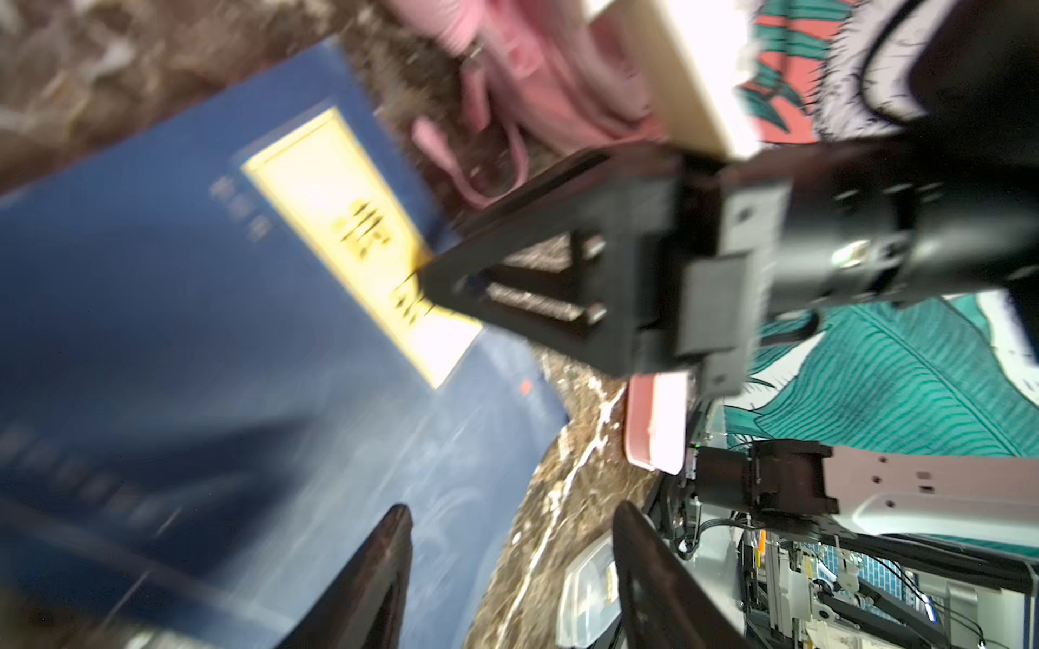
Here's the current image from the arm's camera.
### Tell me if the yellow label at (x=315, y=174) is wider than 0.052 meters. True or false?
False.

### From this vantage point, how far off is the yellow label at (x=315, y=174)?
117 millimeters.

